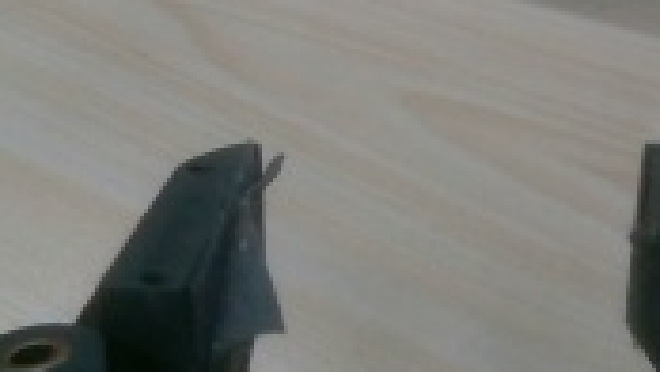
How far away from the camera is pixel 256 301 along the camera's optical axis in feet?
0.30

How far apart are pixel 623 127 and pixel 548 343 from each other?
0.220 ft

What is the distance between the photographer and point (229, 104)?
20.6cm

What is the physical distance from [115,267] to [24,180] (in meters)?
0.12

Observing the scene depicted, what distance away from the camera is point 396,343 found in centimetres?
15.2

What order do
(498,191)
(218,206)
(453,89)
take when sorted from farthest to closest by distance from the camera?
(453,89) > (498,191) > (218,206)

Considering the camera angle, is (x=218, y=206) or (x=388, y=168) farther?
(x=388, y=168)

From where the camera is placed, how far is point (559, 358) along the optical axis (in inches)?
5.76

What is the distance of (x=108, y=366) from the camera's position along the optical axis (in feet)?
0.23

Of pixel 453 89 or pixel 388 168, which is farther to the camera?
pixel 453 89

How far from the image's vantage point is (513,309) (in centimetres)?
15.5

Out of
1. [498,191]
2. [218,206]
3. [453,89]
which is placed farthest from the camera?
[453,89]

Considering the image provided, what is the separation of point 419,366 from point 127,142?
0.301 ft

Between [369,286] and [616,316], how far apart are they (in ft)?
0.15

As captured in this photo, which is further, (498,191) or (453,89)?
(453,89)

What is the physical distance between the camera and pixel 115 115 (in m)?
0.21

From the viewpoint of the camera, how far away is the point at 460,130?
194 millimetres

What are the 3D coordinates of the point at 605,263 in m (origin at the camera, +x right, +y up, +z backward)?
(0.055, -0.015, -0.161)

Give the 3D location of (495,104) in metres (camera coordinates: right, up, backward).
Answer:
(0.041, 0.020, -0.200)

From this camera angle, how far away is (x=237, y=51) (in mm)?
224

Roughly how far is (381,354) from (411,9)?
11.8 cm

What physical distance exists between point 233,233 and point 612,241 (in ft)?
0.34

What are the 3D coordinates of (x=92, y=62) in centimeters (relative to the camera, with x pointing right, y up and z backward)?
(-6.3, 3.3, -22.4)
